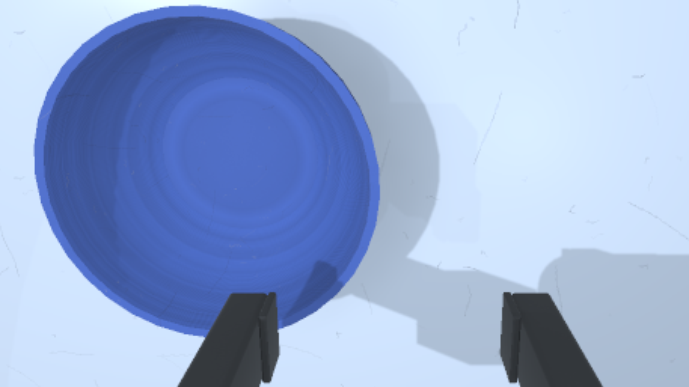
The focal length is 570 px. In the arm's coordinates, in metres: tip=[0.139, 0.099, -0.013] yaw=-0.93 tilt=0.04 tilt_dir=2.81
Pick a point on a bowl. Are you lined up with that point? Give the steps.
Bowl: at (205, 167)
Going straight down, the gripper lands at: (395, 241)
Gap right in the image ≈ -0.070 m
Gap up in the image ≈ 0.031 m
Image right, in the arm's axes = (cos(yaw), sin(yaw)) = (cos(-0.93), sin(-0.93)) = (0.598, -0.802)
Image up, in the arm's axes = (-sin(yaw), cos(yaw)) = (0.802, 0.598)
Move = gap right × image right + gap up × image up = -0.070 × (0.598, -0.802) + 0.031 × (0.802, 0.598) = (-0.017, 0.075) m
Target = tip + move = (0.139, 0.099) + (-0.017, 0.075) = (0.122, 0.174) m
Distance to move = √((-0.017)² + 0.075²) = 0.077 m
Lined up (within 0.02 m)? 0.077 ≥ 0.02, so no
